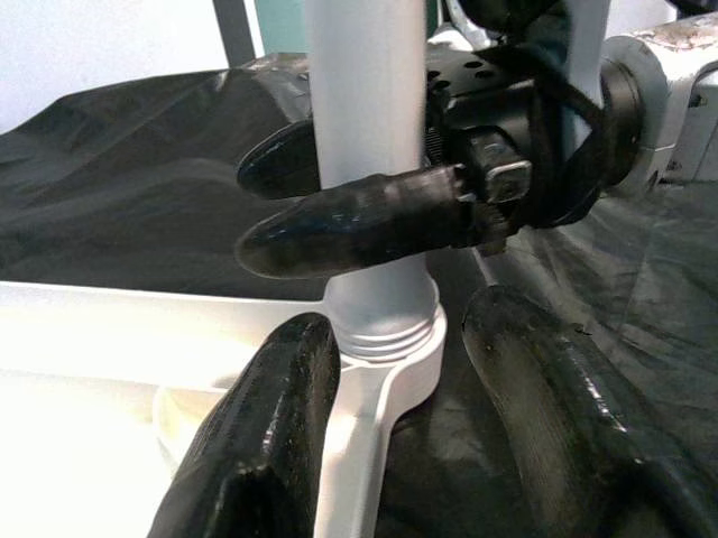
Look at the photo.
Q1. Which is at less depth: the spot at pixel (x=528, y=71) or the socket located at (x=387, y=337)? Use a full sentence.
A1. In the comparison between the spot at pixel (x=528, y=71) and the socket located at (x=387, y=337), the closer to the camera is the spot at pixel (x=528, y=71).

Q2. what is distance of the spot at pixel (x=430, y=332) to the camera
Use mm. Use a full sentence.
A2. From where the picture was taken, the spot at pixel (x=430, y=332) is about 183 millimetres away.

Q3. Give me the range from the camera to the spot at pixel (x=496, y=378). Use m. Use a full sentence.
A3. Relative to the camera, the spot at pixel (x=496, y=378) sits at a depth of 0.088 metres.

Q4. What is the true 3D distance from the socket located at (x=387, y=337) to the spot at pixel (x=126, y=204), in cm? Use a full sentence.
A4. The Euclidean distance from the socket located at (x=387, y=337) to the spot at pixel (x=126, y=204) measures 27.1 centimetres.

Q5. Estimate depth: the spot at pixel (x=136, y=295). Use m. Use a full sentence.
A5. Measured from the camera, the spot at pixel (x=136, y=295) is 0.213 metres away.

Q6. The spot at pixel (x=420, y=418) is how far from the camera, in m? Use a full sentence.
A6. The camera is separated from the spot at pixel (x=420, y=418) by 0.192 metres.

